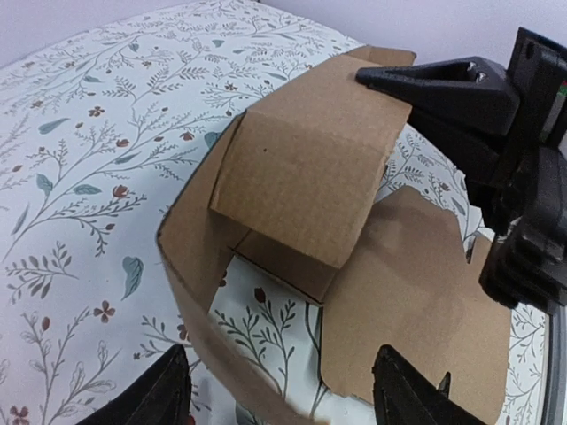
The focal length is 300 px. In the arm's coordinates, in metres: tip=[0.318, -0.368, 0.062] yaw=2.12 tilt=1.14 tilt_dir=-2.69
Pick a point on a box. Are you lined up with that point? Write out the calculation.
Box: at (280, 197)
Spot straight below the gripper: (255, 383)
Offset right in the image ~ -0.006 m (measured parallel to the ground, though from here the point appears right of the landing spot)
Offset up in the image ~ 0.049 m
Image right, in the arm's axes = (cos(yaw), sin(yaw)) = (cos(2.12), sin(2.12)) = (-0.522, 0.853)
Image up, in the arm's axes = (-sin(yaw), cos(yaw)) = (-0.853, -0.522)
Move = offset right * image right + offset up * image up = -0.006 * (-0.522, 0.853) + 0.049 * (-0.853, -0.522) = (-0.039, -0.031) m
Target = tip + move = (0.318, -0.368) + (-0.039, -0.031) = (0.279, -0.399) m
Distance to move = sqrt((-0.039)**2 + (-0.031)**2) = 0.050 m
Lined up (within 0.02 m)? 0.050 >= 0.02, so no
